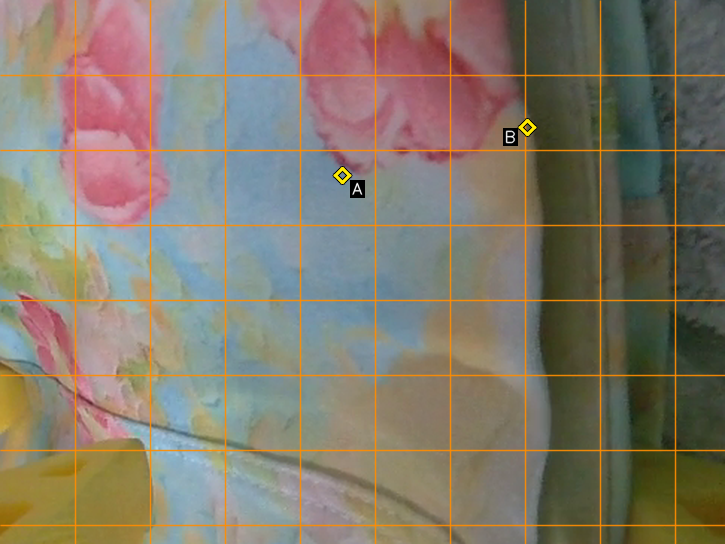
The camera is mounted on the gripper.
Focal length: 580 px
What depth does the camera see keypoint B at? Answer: 6.4 centimeters
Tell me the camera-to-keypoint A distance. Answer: 8.0 centimeters
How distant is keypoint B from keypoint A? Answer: 2.7 centimeters
